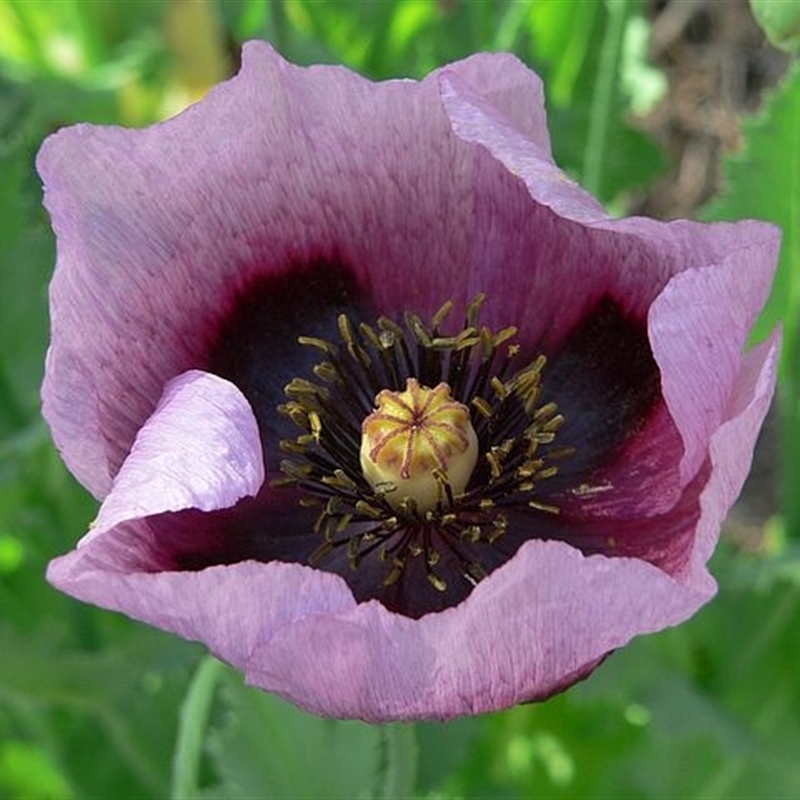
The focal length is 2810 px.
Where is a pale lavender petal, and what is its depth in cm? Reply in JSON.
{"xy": [253, 223], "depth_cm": 36.9}
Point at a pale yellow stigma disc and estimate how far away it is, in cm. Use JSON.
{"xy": [418, 445], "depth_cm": 36.7}
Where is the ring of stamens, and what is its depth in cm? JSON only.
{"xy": [378, 501], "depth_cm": 37.4}
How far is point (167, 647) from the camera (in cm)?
43.7
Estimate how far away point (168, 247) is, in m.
0.36
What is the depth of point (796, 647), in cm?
48.4
